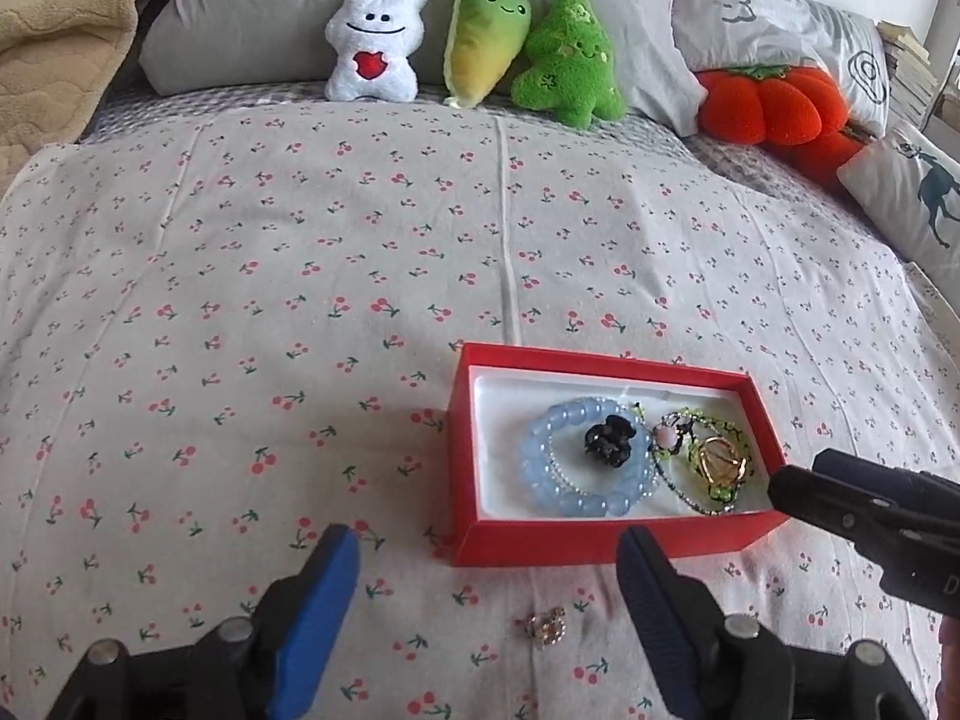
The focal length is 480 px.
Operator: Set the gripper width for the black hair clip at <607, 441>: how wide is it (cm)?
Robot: 2.3 centimetres
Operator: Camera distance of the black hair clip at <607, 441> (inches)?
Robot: 8.7 inches
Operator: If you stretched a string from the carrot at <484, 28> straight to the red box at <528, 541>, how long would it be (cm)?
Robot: 57.1 centimetres
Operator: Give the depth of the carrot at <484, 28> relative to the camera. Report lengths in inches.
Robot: 17.4 inches
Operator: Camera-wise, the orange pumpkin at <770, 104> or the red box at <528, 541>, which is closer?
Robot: the red box
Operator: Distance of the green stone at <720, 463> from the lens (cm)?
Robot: 24.0 centimetres
